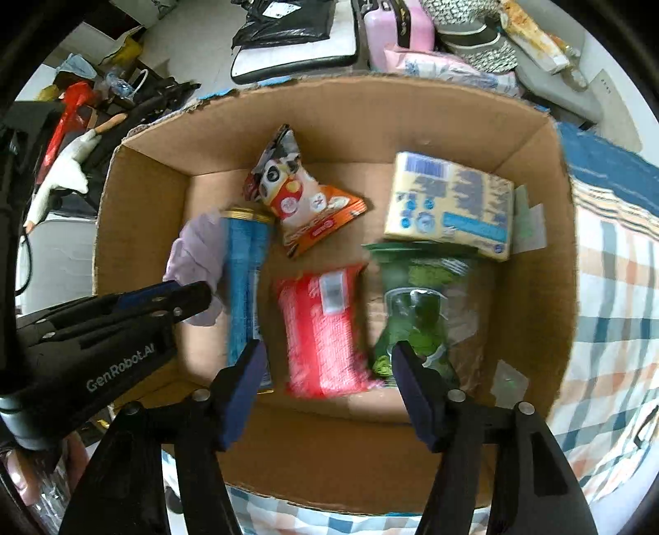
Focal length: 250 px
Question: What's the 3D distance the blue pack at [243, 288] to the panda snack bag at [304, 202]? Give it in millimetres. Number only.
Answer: 83

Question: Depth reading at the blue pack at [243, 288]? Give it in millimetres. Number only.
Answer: 195

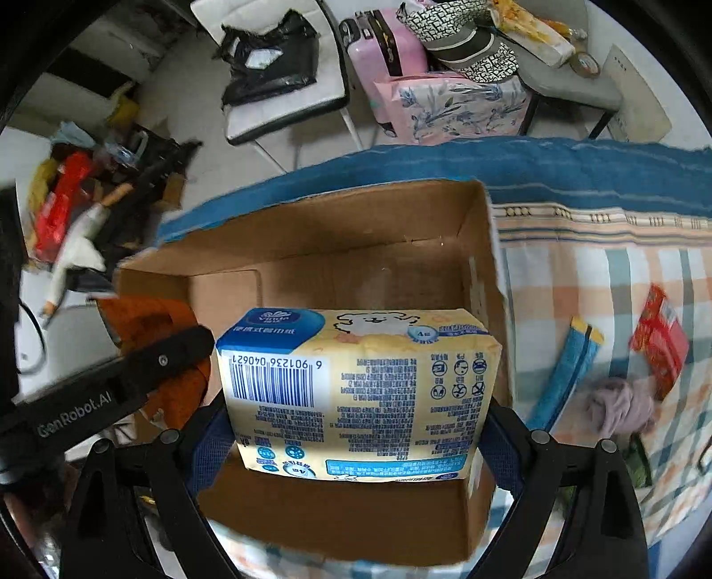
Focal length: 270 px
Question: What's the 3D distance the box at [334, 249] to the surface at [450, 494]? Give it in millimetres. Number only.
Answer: 251

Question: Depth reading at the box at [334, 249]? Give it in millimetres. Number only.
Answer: 241

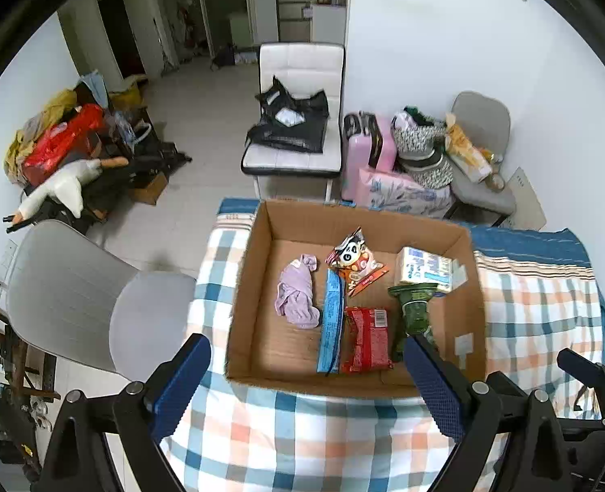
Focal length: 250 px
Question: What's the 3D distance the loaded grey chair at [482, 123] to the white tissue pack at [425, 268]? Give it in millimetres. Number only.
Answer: 1116

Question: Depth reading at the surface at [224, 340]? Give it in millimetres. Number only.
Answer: 356

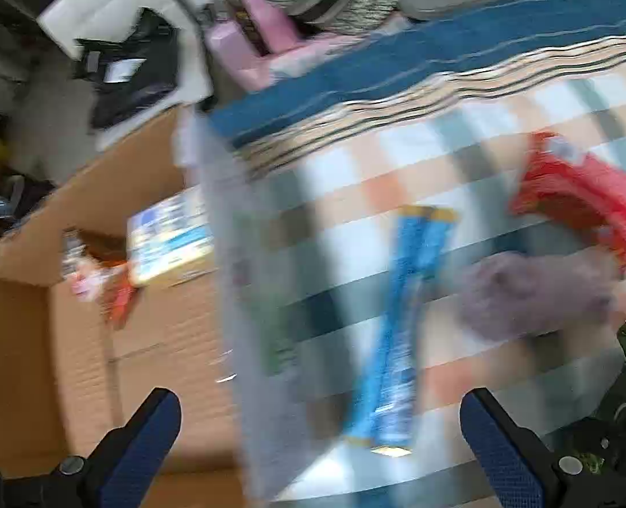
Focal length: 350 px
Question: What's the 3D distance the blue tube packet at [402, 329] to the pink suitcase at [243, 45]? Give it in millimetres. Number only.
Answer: 899

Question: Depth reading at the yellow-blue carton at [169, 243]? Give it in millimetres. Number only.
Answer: 258

